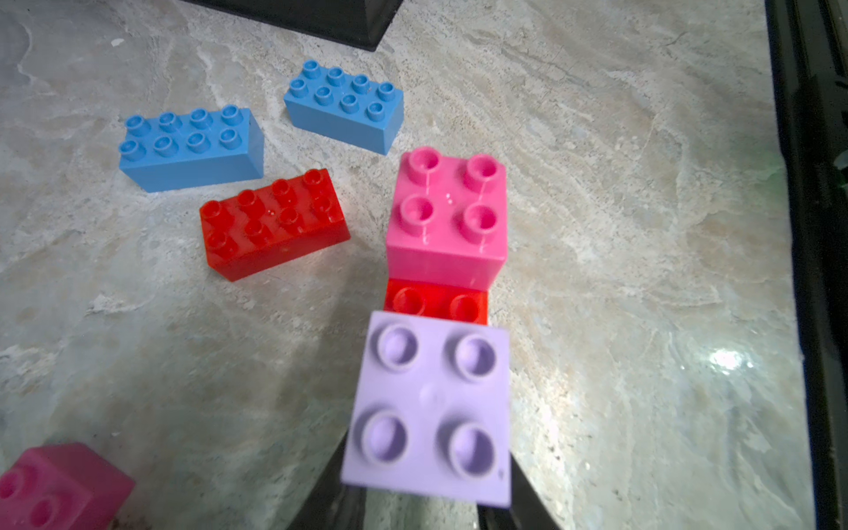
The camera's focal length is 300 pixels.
Measured along the approach axis, the fingertips are short of the blue brick at 190,147 by 0.099 m.
The along-axis distance from the fingertips to the pink brick at 447,219 works out to 0.008 m.
In this image, the depth of the loose red brick at 272,224 is roughly 0.142 m.
The distance from the camera to the lilac brick at 432,403 is 0.057 m.
Lining the jaws up with the pink brick at 447,219 requires a translation of 0.007 m to the right and 0.065 m up.
The up/down move of the end effector in its own frame that lines it up with the loose red brick at 272,224 is 0.042 m up.
